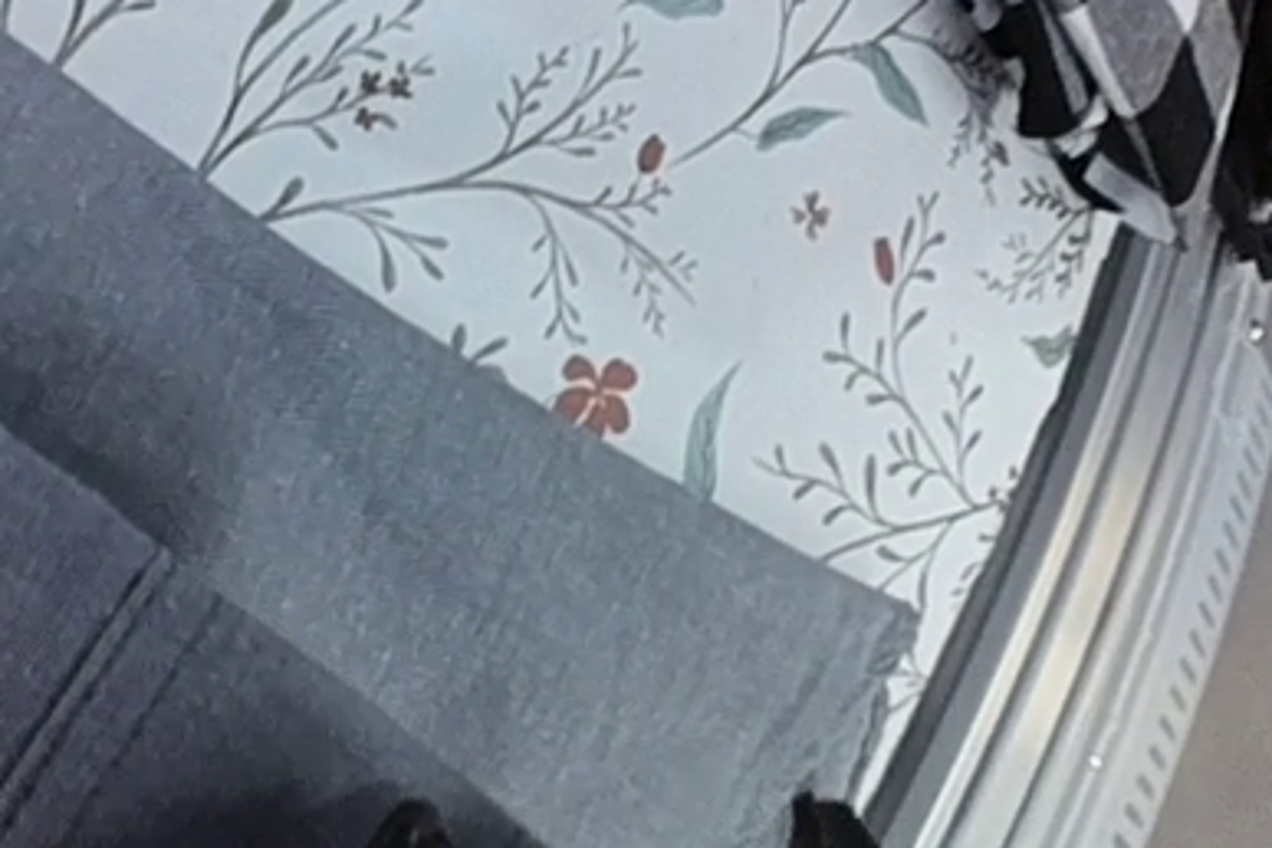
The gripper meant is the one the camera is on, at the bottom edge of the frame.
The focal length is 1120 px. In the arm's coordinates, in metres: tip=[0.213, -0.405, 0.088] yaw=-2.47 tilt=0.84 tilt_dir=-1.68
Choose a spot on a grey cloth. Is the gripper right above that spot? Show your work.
Grey cloth: pixel (622, 662)
Where the gripper would land: (302, 677)
Error right in the image: about 0.057 m
Error up in the image: about -0.004 m
Image right, in the arm's axes = (cos(yaw), sin(yaw)) = (cos(-2.47), sin(-2.47)) = (-0.783, -0.622)
Image up, in the arm's axes = (-sin(yaw), cos(yaw)) = (0.622, -0.783)
Move = error right * image right + error up * image up = 0.057 * (-0.783, -0.622) + (-0.004) * (0.622, -0.783) = (-0.047, -0.032) m
New position = tip + move = (0.213, -0.405) + (-0.047, -0.032) = (0.166, -0.437) m
Length of the move = sqrt((-0.047)^2 + (-0.032)^2) = 0.057 m
Lined up (within 0.02 m)? 0.057 >= 0.02, so no
